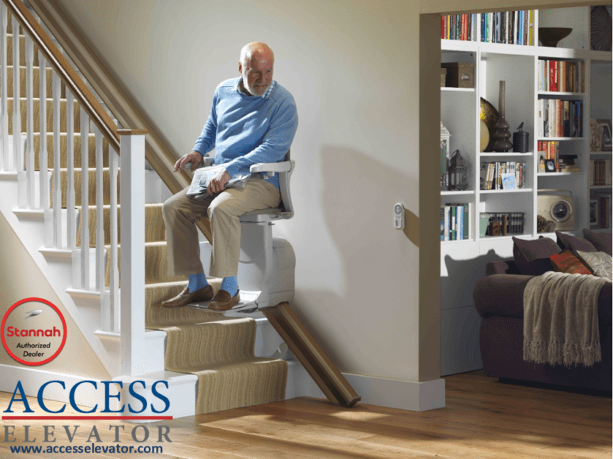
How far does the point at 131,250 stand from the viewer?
15.1 ft

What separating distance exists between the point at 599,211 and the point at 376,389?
10.8ft

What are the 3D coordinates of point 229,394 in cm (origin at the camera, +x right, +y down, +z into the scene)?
(-39, 84, 491)

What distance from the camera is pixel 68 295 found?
16.6 ft

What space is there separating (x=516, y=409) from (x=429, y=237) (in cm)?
99

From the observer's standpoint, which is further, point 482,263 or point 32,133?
point 482,263

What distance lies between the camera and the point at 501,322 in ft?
18.6

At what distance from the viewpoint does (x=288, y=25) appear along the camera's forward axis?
528 centimetres

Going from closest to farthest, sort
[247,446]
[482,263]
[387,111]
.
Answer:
[247,446]
[387,111]
[482,263]

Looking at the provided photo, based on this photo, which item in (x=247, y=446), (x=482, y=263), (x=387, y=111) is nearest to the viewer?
(x=247, y=446)

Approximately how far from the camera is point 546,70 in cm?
695

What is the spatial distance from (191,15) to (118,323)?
2.00 m

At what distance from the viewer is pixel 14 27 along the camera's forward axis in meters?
5.38

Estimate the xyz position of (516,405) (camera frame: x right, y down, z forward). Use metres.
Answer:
(1.10, 0.92, 5.06)

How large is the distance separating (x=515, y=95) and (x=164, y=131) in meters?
2.44

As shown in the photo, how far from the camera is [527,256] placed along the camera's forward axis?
5809 mm

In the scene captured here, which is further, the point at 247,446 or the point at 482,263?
the point at 482,263

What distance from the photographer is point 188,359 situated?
4.95 m

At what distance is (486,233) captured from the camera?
21.2 feet

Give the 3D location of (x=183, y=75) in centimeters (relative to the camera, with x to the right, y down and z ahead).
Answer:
(-74, -93, 584)

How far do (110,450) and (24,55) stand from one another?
3387 mm

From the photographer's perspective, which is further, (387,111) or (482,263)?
(482,263)

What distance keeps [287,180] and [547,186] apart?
9.83 ft
